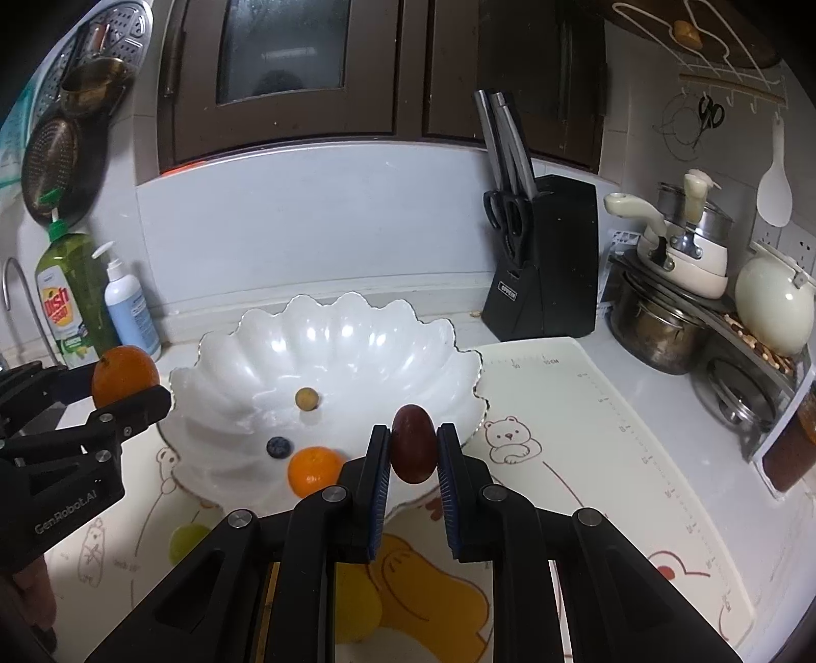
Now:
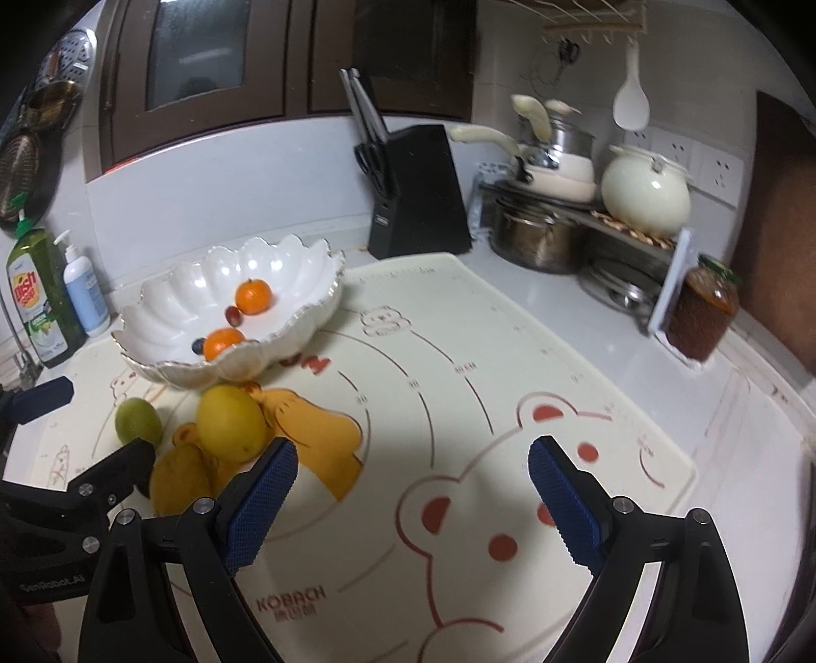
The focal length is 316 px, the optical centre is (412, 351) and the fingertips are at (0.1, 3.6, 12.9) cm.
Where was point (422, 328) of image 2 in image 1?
[554, 456]
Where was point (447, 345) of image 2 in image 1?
[577, 483]
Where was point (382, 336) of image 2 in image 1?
[510, 465]
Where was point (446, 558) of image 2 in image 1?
out of view
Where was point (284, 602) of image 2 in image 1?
out of view
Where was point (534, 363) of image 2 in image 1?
[658, 510]
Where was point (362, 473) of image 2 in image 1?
[485, 652]
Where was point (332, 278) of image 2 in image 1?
[461, 386]
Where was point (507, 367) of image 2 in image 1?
[635, 517]
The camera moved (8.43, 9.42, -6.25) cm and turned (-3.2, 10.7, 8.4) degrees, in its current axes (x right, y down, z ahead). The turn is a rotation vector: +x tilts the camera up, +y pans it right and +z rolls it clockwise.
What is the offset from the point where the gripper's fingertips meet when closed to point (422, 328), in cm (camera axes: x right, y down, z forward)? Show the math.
Same point in image 1: (554, 456)
Lens distortion: too large to triangulate
Estimated depth ≈ 35.6 cm
Right of the camera = (x − centre x) × depth ÷ focal length = (422 − 412) × 35.6 ÷ 316 = 1.1 cm
Down from the camera = (y − centre y) × depth ÷ focal length = (328 − 351) × 35.6 ÷ 316 = -2.6 cm
From the fingertips = (right, down, depth) − fingertips = (1.1, -2.6, 35.6) − (0.1, 3.6, 12.9) = (1.0, -6.2, 22.7) cm
Is that point where the fingertips would close? no
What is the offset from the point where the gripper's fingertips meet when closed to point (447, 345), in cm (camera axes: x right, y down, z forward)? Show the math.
Same point in image 1: (577, 483)
Lens distortion: too large to triangulate
Estimated depth ≈ 33.2 cm
Right of the camera = (x − centre x) × depth ÷ focal length = (447 − 412) × 33.2 ÷ 316 = 3.7 cm
Down from the camera = (y − centre y) × depth ÷ focal length = (345 − 351) × 33.2 ÷ 316 = -0.6 cm
From the fingertips = (right, down, depth) − fingertips = (3.7, -0.6, 33.2) − (0.1, 3.6, 12.9) = (3.6, -4.2, 20.3) cm
Is that point where the fingertips would close? no
